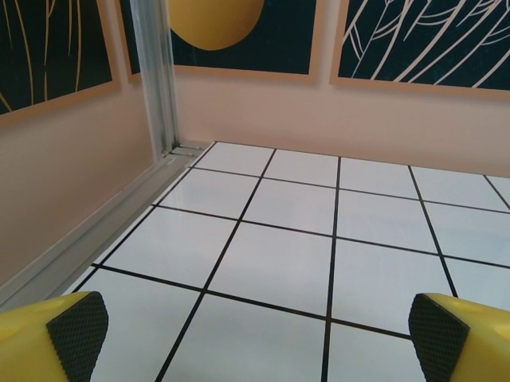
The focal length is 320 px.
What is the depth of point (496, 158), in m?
0.441
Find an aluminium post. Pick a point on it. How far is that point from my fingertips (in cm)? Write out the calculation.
Where the fingertips would meet: pixel (258, 307), depth ≈ 9.4 cm
Aluminium post: pixel (155, 76), depth ≈ 48.1 cm
Forward = object depth - fingertip depth = 48.1 - 9.4 = 38.7 cm
Right of the fingertips ≈ -15.1 cm
Down from the fingertips ≈ -21.2 cm
Total distance = √(forward² + right² + down²) = √(38.7² + (-15.1)² + (-21.2)²) = 46.6 cm
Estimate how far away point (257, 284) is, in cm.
26.2
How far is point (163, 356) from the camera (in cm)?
20.7
